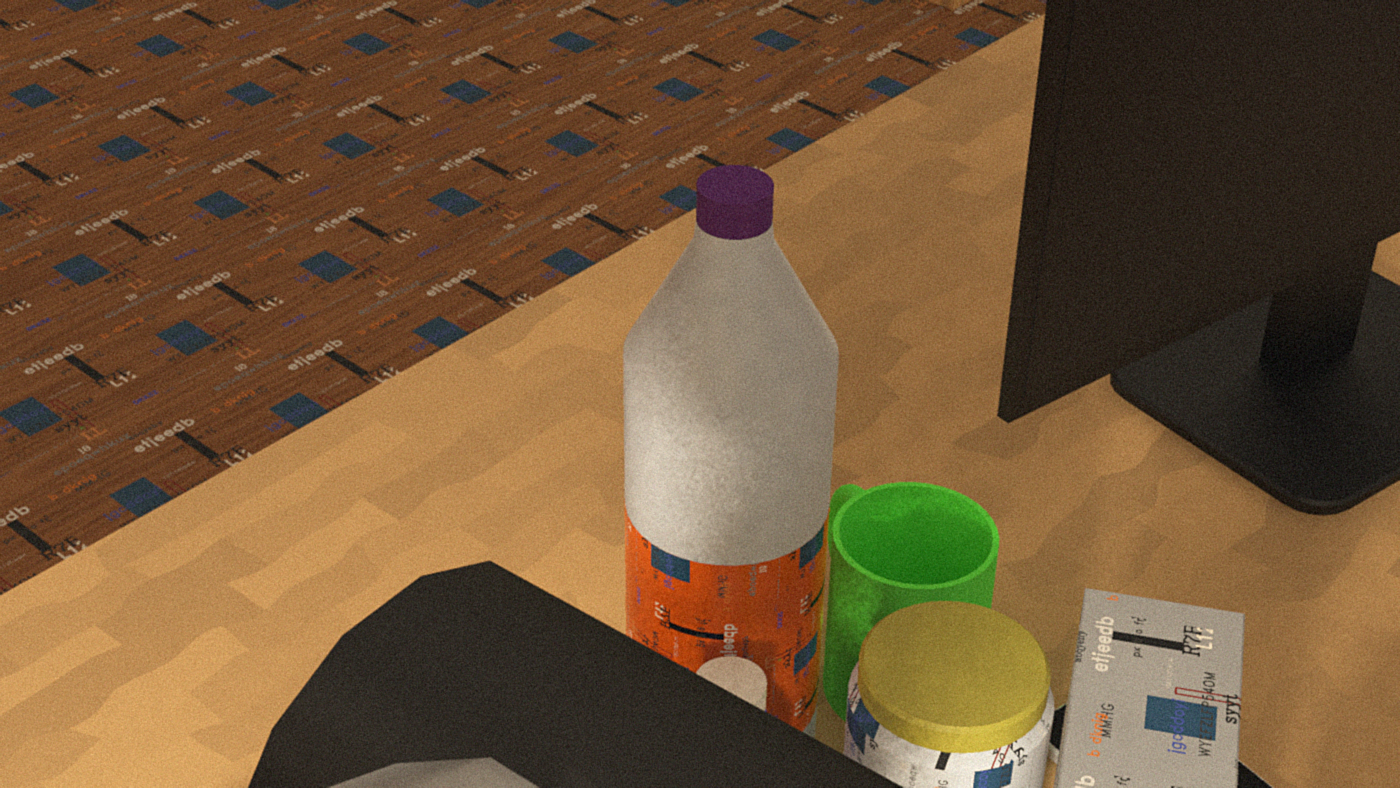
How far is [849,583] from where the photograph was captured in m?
0.973

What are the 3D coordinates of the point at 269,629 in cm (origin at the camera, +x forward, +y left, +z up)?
(106.9, 21.7, -11.9)

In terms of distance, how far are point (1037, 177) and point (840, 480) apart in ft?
0.849

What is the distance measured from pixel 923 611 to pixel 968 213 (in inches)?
21.33

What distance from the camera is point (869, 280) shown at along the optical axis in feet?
4.380

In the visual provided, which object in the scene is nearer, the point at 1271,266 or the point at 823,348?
the point at 823,348

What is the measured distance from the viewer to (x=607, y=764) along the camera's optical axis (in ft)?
1.356

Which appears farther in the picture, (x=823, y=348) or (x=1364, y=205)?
(x=1364, y=205)

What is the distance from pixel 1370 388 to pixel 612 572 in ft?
1.516

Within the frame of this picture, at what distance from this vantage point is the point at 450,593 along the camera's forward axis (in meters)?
0.453

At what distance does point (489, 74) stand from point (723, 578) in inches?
88.16

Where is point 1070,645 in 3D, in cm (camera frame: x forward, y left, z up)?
(106.7, -18.6, -12.6)

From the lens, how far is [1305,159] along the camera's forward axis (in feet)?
3.628

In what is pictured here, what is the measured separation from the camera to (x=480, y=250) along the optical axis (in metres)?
2.655

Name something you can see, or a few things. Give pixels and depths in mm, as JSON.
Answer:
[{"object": "jar", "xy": [951, 699], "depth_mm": 867}]

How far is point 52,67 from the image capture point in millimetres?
3034

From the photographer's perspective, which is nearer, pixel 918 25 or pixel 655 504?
pixel 655 504

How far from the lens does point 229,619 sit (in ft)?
3.525
